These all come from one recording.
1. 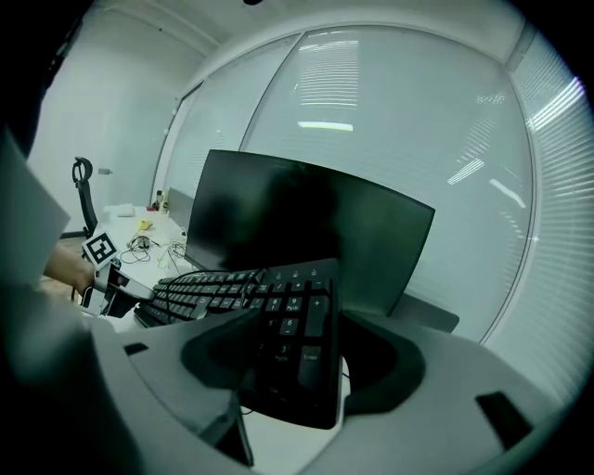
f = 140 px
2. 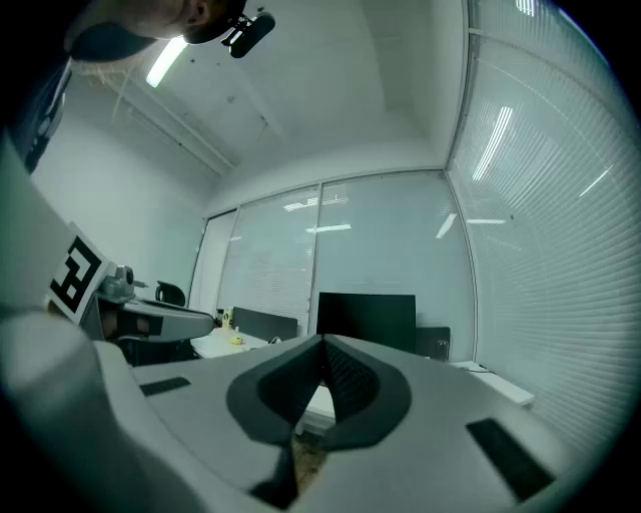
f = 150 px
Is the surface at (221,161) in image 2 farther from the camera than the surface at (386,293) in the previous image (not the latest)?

yes

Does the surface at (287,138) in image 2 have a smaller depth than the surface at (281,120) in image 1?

no

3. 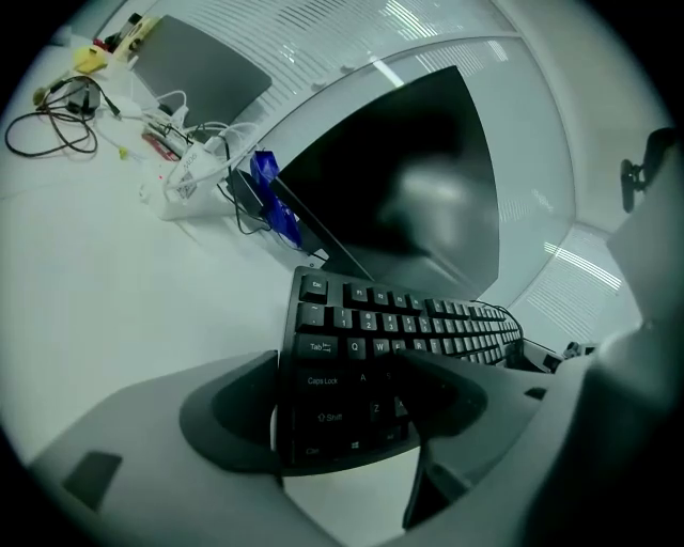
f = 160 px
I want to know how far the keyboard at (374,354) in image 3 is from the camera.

4.0 in

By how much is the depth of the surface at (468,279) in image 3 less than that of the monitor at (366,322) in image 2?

18.8 in

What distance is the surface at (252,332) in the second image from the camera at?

51.4 in

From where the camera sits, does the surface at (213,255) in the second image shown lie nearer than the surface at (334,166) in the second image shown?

no

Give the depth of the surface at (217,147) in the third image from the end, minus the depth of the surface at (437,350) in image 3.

22.6 in

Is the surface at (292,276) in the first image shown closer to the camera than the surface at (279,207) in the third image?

yes

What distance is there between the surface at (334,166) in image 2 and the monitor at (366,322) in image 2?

60.8 in

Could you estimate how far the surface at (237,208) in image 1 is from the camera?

12.9 in

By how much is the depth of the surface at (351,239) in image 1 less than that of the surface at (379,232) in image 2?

34.8 in

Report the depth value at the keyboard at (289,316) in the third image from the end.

3.7 in

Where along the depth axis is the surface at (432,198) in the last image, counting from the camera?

8.9 in

